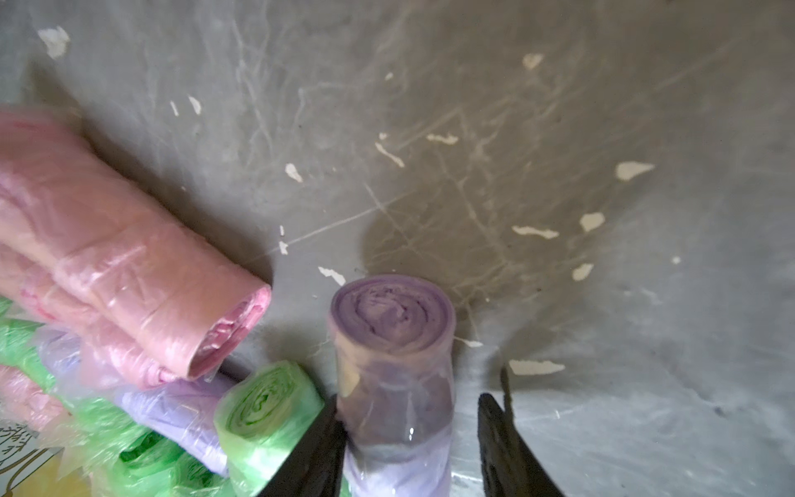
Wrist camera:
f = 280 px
Input: Give the fingertip-relative position of the green roll at (266, 413), gripper frame.
A: right by 55 mm, down by 13 mm and forward by 7 mm
B: left by 55 mm, down by 13 mm and forward by 7 mm
Output: B
Input: what move, relative to the hand itself, reaches the purple roll at (393, 314)
A: left by 4 mm, down by 37 mm and forward by 0 mm
B: left by 4 mm, up by 37 mm and forward by 0 mm
Output: B
